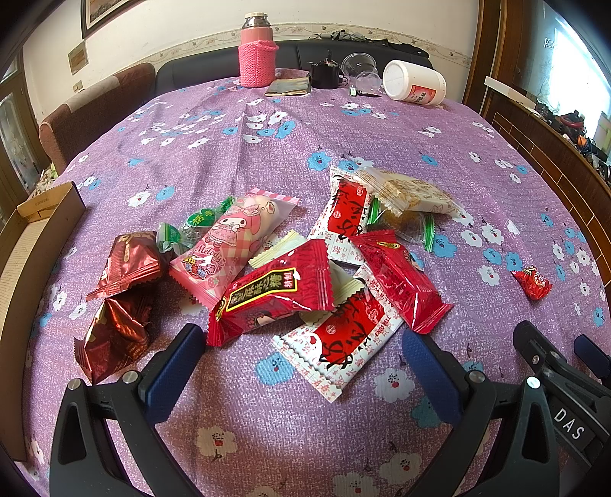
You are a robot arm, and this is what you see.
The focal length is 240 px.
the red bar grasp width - 2 centimetres.
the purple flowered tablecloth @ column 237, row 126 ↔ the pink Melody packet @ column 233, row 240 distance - 20 centimetres.
